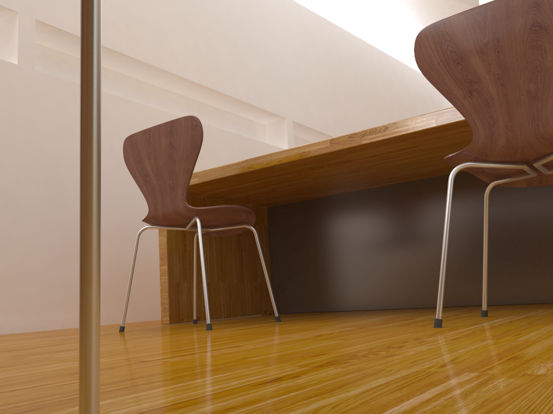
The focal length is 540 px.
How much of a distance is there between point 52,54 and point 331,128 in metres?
2.61

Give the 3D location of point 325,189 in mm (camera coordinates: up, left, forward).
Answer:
(81, -223, 2491)

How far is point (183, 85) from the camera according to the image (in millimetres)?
3500

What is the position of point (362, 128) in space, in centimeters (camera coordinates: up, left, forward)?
(78, -85, 541)

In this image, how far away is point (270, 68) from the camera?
4.20 m

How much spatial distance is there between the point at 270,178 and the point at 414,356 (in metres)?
1.53

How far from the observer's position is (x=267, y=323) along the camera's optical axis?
71.3 inches

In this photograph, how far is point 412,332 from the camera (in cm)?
111

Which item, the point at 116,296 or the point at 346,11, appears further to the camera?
the point at 346,11

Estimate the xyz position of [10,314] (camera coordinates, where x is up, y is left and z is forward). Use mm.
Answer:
(-455, 1125, 2261)

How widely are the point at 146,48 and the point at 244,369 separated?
9.19 ft

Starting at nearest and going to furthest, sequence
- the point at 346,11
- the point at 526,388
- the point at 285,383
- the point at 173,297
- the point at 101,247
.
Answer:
1. the point at 526,388
2. the point at 285,383
3. the point at 173,297
4. the point at 101,247
5. the point at 346,11

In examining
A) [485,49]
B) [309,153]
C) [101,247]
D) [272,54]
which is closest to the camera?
[485,49]

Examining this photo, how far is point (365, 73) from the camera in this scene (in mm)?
5680

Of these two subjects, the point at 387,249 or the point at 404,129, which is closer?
the point at 404,129

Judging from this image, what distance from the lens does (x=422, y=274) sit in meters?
2.36

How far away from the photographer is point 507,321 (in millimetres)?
1239

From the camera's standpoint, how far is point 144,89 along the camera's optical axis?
3382 millimetres

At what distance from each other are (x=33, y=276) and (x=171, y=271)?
644mm

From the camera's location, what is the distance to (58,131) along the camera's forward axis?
8.48 ft

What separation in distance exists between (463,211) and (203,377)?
1.87m

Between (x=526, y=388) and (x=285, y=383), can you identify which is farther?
(x=285, y=383)

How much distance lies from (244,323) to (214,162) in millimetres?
1746
